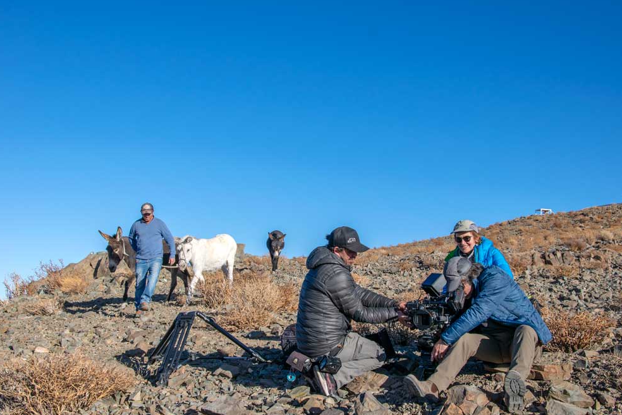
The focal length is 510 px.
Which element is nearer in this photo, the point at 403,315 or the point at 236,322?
the point at 403,315

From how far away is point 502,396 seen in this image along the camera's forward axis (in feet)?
16.0

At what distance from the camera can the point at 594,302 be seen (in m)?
9.10

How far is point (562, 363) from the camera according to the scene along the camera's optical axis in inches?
237

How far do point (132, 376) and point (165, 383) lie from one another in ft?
1.31

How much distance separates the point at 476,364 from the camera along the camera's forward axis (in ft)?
20.6

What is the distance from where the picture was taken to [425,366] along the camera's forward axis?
6237 millimetres

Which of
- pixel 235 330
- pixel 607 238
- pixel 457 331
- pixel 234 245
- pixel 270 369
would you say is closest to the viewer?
pixel 457 331

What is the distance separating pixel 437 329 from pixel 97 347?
18.2ft

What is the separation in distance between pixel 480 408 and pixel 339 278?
1855 mm

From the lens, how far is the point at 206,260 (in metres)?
13.4

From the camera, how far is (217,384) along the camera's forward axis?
6364 millimetres

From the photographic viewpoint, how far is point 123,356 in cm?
771

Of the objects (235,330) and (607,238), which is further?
(607,238)

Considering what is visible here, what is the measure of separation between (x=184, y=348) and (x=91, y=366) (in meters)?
2.16

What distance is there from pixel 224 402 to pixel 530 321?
10.9 feet

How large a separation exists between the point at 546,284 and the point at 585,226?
844 inches

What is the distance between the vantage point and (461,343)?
210 inches

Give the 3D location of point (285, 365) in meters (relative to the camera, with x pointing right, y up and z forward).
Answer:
(-0.34, -2.10, 6.81)

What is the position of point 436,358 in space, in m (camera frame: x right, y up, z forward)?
(1.31, -1.57, 5.36)

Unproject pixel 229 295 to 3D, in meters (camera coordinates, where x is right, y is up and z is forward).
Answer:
(-1.86, -2.01, 11.67)

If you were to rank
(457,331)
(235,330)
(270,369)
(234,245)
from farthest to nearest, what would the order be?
(234,245)
(235,330)
(270,369)
(457,331)

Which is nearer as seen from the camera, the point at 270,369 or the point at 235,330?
the point at 270,369
